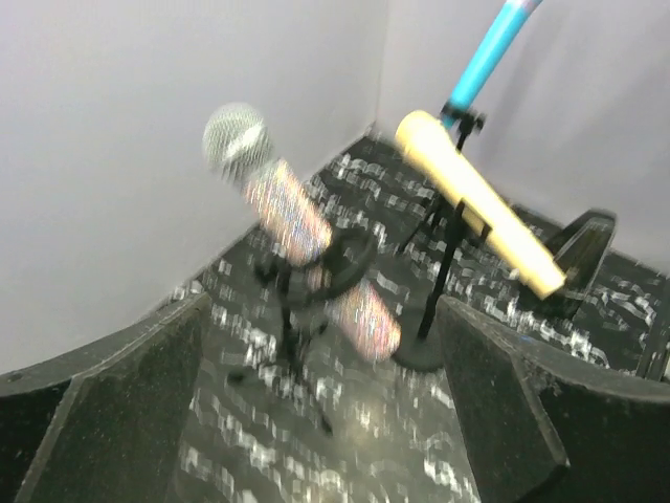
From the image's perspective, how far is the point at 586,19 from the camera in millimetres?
636

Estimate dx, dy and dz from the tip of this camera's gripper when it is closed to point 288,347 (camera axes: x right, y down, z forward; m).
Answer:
(-0.051, 0.108, 0.410)

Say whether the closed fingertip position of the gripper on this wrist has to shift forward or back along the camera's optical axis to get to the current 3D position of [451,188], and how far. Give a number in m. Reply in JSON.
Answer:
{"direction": "forward", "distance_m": 0.270}

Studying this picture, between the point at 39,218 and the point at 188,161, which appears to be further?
the point at 188,161

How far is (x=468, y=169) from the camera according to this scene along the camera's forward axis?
1.385ft

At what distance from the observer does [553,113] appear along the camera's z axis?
75.1 cm

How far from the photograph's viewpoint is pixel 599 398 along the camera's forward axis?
2.45 inches

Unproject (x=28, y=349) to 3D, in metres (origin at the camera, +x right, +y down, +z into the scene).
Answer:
(-0.414, 0.131, 0.562)

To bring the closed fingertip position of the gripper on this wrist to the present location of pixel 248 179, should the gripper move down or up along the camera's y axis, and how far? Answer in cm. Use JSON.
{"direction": "up", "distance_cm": 7.2}

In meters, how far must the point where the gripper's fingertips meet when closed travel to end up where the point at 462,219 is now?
0.333

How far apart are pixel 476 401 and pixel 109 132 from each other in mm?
538

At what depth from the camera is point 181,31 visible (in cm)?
51.6

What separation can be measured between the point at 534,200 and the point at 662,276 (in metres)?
0.270

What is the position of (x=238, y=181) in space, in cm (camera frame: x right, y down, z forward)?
(-6.5, -5.3, 29.9)

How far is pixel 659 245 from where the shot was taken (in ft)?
2.546

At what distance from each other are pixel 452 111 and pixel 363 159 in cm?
42.2

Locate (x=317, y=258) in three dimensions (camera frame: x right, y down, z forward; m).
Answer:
(-0.007, 0.003, 0.314)

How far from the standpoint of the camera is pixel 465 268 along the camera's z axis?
2.563ft

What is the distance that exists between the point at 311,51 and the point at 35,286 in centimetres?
57.3

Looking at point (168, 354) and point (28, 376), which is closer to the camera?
point (28, 376)

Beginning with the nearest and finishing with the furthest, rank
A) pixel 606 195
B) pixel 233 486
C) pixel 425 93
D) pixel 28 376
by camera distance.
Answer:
pixel 28 376 → pixel 233 486 → pixel 606 195 → pixel 425 93

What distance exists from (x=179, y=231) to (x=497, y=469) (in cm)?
66.2

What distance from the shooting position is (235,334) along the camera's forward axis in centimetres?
69.9

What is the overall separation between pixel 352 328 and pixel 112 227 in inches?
16.15

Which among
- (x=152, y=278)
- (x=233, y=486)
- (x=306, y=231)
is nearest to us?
(x=306, y=231)

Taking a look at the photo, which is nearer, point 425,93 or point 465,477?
point 465,477

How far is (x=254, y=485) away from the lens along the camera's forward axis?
1.838 ft
